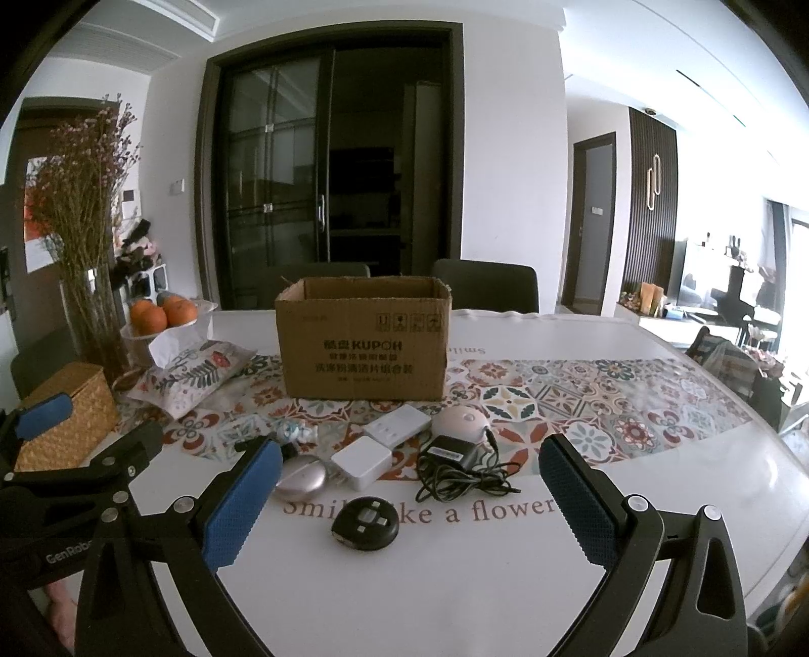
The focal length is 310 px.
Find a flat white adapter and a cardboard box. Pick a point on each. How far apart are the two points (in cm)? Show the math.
Flat white adapter: at (397, 422), depth ~ 37.7 cm
Cardboard box: at (363, 339), depth ~ 40.1 cm
Gap across the image ~ 11.3 cm
Depth gap = 40.1 - 37.7 = 2.4 cm
Total distance = sqrt(gap across the image**2 + depth gap**2) = sqrt(11.3**2 + 2.4**2) = 11.6 cm
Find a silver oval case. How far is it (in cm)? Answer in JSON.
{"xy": [302, 478], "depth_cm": 27.3}
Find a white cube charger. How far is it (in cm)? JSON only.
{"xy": [362, 461], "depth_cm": 30.6}
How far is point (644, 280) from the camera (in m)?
2.333
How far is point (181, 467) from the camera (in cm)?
29.0
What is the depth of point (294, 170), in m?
1.480
